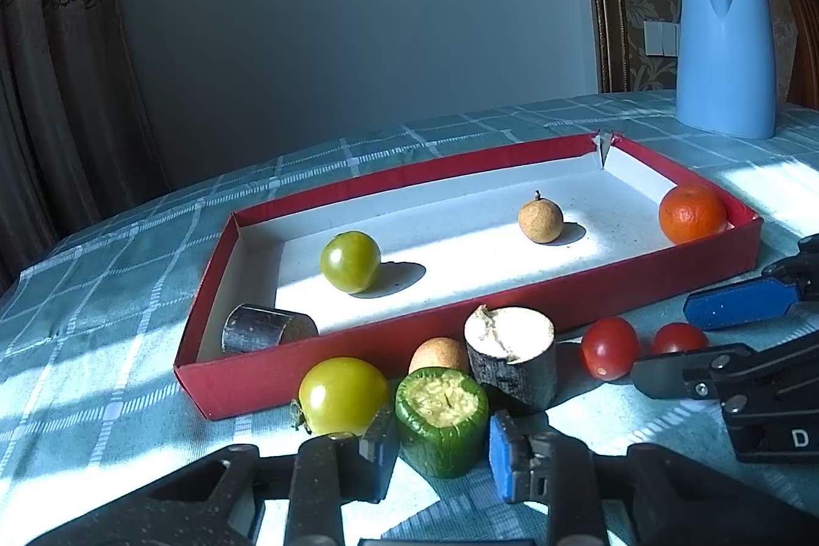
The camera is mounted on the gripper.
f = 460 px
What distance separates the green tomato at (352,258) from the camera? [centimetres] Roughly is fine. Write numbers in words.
Twenty-four centimetres
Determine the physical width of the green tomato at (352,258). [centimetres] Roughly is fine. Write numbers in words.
Three centimetres
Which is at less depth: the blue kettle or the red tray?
The red tray
